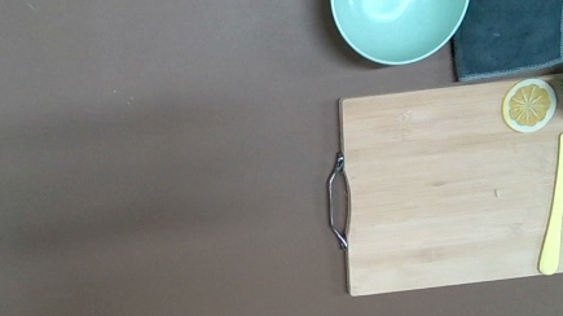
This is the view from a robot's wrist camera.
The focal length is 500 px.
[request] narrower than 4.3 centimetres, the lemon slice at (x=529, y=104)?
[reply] nope
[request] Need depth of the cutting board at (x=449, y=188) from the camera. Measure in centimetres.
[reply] 56.7 centimetres, roughly.
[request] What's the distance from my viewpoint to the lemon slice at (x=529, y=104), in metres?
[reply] About 0.540 metres from the camera.
